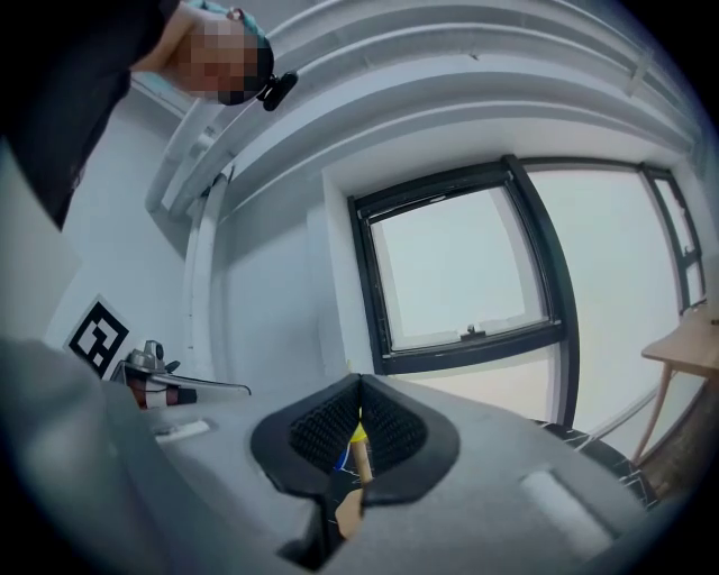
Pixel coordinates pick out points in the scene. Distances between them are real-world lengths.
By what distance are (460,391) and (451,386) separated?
0.052 m

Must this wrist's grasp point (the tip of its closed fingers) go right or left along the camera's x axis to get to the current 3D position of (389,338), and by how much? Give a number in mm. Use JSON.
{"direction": "right", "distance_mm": 142}

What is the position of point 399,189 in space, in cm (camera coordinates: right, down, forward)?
(20.7, -54.2, 83.3)

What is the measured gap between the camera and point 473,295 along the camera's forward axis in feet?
2.371

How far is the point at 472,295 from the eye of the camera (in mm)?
724

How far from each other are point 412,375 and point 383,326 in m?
0.292

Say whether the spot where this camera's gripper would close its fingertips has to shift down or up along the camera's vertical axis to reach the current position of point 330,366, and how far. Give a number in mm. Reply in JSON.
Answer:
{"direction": "down", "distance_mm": 210}

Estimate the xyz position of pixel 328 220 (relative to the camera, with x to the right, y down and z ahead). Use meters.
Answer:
(-0.126, -0.262, 0.619)

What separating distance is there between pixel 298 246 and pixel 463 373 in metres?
0.936

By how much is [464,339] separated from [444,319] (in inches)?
5.29

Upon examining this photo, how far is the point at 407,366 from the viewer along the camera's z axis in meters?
0.729

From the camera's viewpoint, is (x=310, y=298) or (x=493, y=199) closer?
(x=310, y=298)

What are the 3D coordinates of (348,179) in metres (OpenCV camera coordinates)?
(-0.062, -0.545, 0.755)

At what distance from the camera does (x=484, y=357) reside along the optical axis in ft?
2.014

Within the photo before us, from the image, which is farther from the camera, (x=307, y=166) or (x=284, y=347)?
(x=307, y=166)

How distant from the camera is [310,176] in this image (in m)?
0.674

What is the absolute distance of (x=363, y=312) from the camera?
0.766 metres

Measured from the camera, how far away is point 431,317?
0.786 m

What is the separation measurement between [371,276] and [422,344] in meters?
0.419

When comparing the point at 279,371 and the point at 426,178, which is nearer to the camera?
the point at 279,371

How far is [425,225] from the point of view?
0.827 m

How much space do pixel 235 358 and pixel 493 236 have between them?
149.4 cm

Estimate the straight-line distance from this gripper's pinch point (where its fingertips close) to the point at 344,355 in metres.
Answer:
0.449

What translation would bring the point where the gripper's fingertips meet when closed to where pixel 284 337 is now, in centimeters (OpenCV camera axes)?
(-30.3, 14.5, 53.2)

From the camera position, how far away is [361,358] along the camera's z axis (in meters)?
0.629
